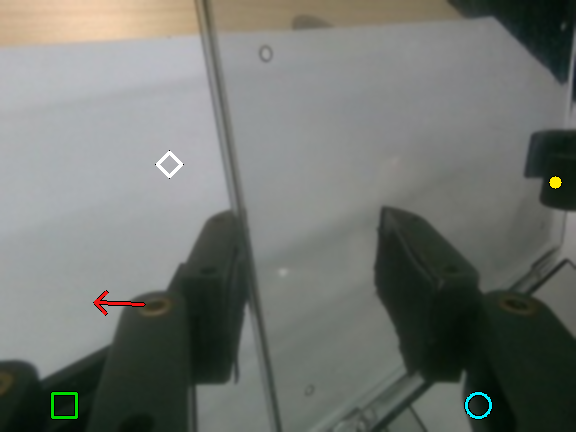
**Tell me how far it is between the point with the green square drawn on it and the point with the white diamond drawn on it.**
0.153 m

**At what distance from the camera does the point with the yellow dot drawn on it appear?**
It's 0.170 m away.

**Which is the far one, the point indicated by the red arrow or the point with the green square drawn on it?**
Farther: the point indicated by the red arrow

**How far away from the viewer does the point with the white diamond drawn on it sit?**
It's roughly 0.202 m from the lens.

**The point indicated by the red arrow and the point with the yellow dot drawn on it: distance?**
Straight line: 0.197 m.

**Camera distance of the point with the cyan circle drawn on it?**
That's 0.066 m.

